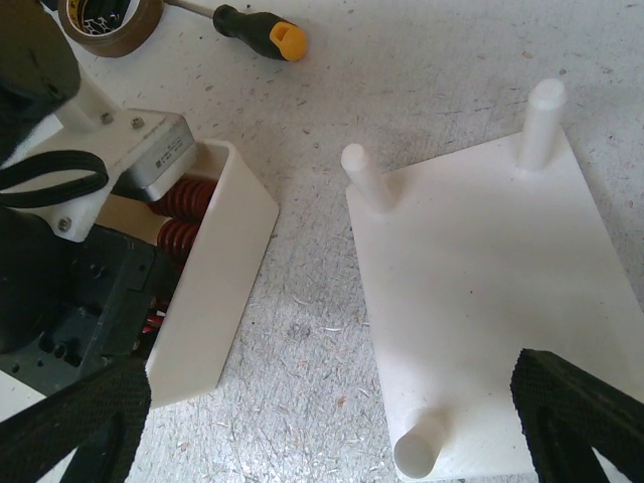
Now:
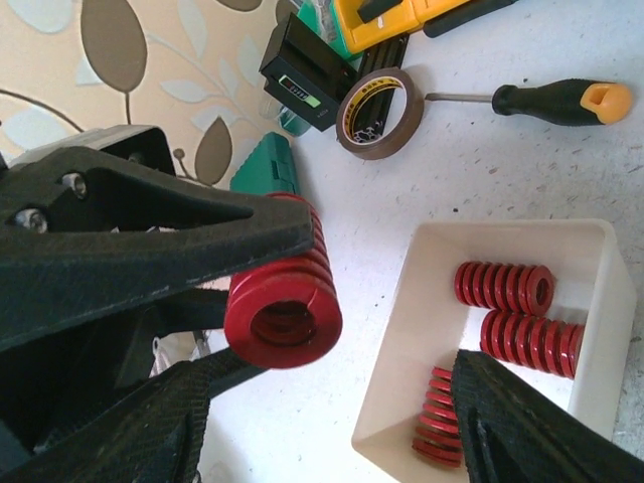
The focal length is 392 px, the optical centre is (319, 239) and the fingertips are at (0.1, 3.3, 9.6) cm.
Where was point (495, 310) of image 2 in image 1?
[175, 219]
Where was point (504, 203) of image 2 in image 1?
[211, 120]
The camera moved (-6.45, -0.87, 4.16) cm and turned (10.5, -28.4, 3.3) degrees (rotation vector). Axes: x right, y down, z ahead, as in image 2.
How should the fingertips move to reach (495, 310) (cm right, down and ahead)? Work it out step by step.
In image 1: (175, 219)
Lens distortion: small
Without the rotation = (175, 219) rotated by (-10.5, 28.4, -3.3) degrees = (377, 294)
Shift in x = 377 - 495 = -118 px
Pixels from centre = 377 - 319 = 58 px
Depth = (focal length × move right - pixels from centre × move ahead) / shift = (392 × (-6.45) - 58 × 4.16) / (-118) = (-2528.4 - 241.28) / (-118) = -2769.68 / (-118) = 23.5 cm
Right of the camera ≈ 10.7 cm
Down from the camera ≈ 4.3 cm
From the fingertips = (right, down, depth) - fingertips = (10.7, 4.3, 23.5) - (0.1, 3.3, 9.6) = (10.6, 1.0, 13.9) cm
Between the fingers? no
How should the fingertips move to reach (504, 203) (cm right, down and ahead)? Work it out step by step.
In image 1: (211, 120)
Lens distortion: small
Without the rotation = (211, 120) rotated by (-10.5, 28.4, -3.3) degrees = (406, 198)
Shift in x = 406 - 504 = -98 px
Pixels from centre = 406 - 319 = 87 px
Depth = (focal length × move right - pixels from centre × move ahead) / shift = (392 × (-6.45) - 87 × 4.16) / (-98) = (-2528.4 - 361.92) / (-98) = -2890.32 / (-98) = 29.5 cm
Right of the camera ≈ 14.1 cm
Down from the camera ≈ -2.7 cm
From the fingertips = (right, down, depth) - fingertips = (14.1, -2.7, 29.5) - (0.1, 3.3, 9.6) = (14.0, -6.0, 19.9) cm
Between the fingers? no
